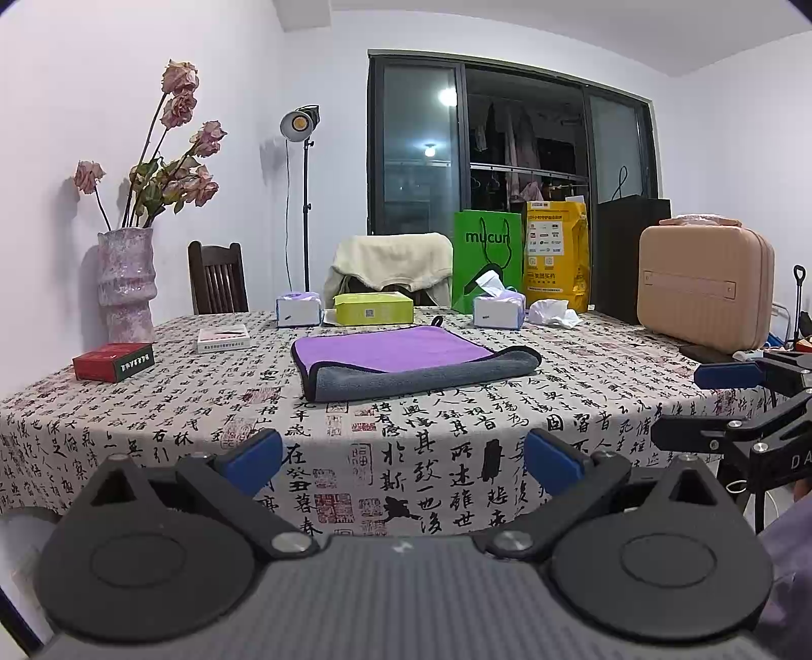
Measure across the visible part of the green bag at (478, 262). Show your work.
Real span ≈ 18.6 cm
Edges: (453, 262), (522, 262)
Span in the image = 522 - 453 = 69 px
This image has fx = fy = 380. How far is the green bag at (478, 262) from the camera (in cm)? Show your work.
Depth = focal length × real span / span in the image = 380 × 18.6 / 69 = 102.4 cm
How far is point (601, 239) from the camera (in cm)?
97.3
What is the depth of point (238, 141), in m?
1.452
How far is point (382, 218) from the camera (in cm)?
239.7
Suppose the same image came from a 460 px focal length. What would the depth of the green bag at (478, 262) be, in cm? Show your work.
Depth = focal length × real span / span in the image = 460 × 18.6 / 69 = 124.0 cm
